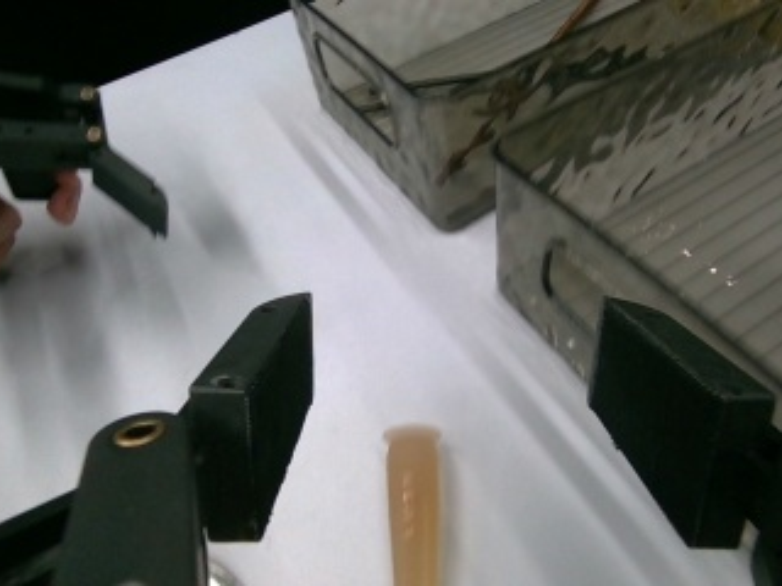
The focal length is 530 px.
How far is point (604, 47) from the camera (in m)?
0.226
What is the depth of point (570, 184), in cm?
22.2
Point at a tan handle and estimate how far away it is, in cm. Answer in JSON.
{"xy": [414, 457], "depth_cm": 18.6}
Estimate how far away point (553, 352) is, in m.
0.215
